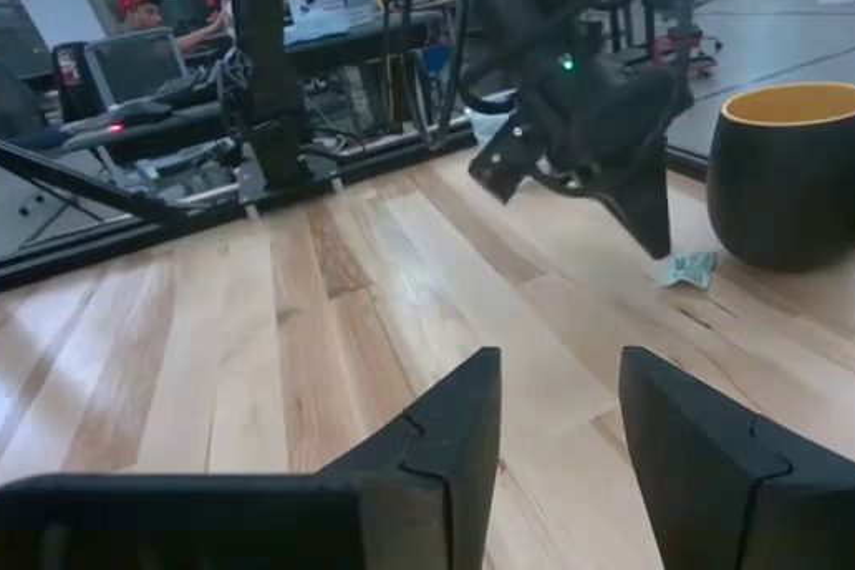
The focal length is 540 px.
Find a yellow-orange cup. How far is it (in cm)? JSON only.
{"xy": [794, 171], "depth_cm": 31.1}
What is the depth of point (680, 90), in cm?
26.8
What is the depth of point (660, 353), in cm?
32.0
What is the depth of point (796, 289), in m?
0.349
